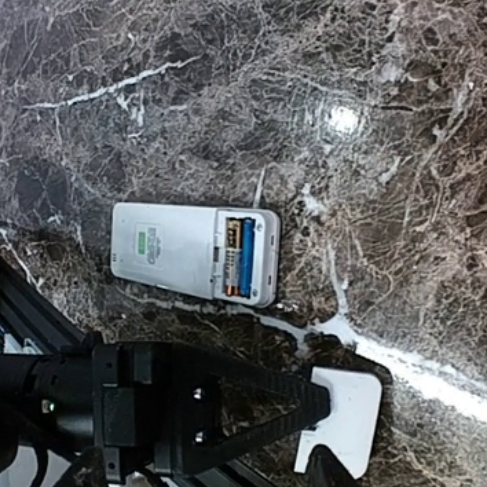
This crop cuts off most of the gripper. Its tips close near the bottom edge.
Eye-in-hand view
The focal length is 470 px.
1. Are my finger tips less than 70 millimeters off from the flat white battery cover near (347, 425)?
No
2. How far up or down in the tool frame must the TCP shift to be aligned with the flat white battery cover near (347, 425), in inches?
4 inches down
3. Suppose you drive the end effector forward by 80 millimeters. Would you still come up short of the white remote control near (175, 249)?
Yes
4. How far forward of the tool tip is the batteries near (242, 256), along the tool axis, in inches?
About 7 inches
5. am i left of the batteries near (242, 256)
Yes
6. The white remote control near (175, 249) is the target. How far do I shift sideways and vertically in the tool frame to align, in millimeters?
18 millimeters left, then 51 millimeters down
